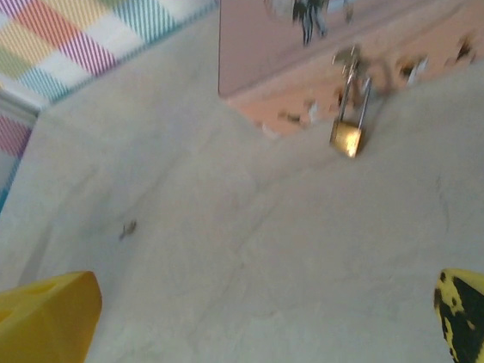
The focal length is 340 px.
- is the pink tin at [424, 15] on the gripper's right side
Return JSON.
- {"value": true}
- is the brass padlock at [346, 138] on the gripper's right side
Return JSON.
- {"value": true}
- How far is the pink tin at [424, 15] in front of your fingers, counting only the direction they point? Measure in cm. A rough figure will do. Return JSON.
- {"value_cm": 19}
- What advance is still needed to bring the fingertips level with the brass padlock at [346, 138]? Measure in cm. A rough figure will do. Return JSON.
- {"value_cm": 21}
